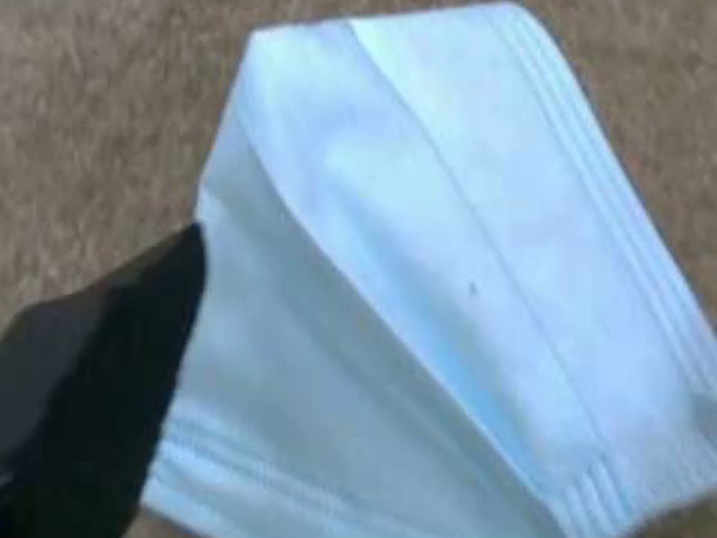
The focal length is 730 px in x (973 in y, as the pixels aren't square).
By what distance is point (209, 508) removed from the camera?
0.142 m

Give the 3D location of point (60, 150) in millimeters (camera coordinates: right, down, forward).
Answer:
(-64, -20, 163)

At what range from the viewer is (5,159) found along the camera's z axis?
0.536ft

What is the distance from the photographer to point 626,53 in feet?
0.534

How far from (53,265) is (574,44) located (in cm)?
12.1

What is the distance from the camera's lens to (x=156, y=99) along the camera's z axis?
6.52 inches

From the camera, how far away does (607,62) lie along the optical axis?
0.533 feet

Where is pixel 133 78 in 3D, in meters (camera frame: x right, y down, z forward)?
(-0.050, -0.032, 0.167)

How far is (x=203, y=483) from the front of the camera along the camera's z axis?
5.60 inches

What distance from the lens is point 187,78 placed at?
0.167 m

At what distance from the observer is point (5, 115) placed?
0.545 ft

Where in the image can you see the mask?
(460, 348)
